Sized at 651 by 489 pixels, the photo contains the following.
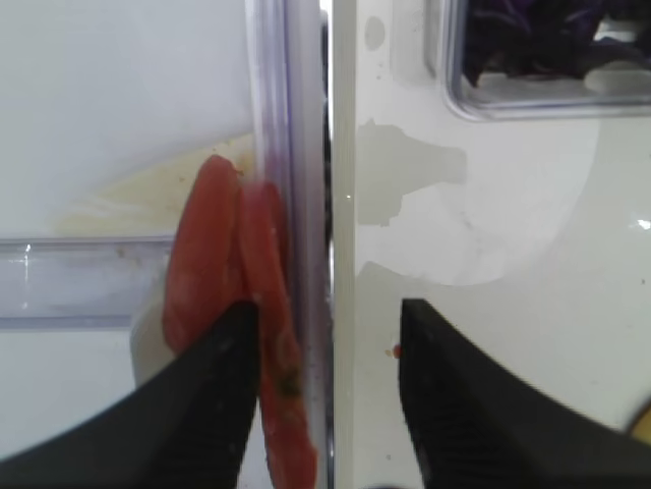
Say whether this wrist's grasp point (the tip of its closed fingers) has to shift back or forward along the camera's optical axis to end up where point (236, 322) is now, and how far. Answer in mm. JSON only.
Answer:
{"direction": "back", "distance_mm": 18}

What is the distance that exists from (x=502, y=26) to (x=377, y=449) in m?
0.162

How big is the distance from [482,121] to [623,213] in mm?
59

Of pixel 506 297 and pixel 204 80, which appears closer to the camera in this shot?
pixel 204 80

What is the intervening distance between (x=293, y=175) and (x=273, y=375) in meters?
0.068

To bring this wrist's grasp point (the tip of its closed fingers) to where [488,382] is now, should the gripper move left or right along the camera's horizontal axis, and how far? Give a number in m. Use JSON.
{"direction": "right", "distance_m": 0.025}

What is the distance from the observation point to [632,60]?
0.140m

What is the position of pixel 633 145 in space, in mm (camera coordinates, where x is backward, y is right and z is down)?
(-164, 100, -25)

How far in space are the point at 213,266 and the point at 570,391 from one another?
152 mm

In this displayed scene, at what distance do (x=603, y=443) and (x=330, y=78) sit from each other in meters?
0.125

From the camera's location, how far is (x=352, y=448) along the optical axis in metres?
0.202

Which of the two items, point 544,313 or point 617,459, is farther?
point 544,313

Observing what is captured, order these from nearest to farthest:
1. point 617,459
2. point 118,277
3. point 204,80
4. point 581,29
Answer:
point 617,459, point 581,29, point 204,80, point 118,277

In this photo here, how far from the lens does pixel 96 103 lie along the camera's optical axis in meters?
0.160

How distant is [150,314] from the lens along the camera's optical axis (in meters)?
0.119

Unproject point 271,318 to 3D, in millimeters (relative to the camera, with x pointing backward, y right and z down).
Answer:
(-122, -14, 24)

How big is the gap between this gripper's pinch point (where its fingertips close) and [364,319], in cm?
6.5

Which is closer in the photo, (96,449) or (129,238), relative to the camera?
(96,449)

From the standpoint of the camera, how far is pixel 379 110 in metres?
0.160

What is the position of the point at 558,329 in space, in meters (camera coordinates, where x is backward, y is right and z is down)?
(-0.185, 0.086, 0.040)

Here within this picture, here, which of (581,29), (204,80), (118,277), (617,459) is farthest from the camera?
(118,277)

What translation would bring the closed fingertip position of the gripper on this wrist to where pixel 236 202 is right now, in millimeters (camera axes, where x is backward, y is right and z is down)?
(-13, -25, -33)

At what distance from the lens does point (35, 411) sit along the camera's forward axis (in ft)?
0.646

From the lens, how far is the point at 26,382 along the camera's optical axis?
0.631 ft

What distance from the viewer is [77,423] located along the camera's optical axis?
199 mm

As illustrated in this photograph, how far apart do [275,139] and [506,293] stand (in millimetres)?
99

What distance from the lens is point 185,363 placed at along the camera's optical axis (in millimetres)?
87
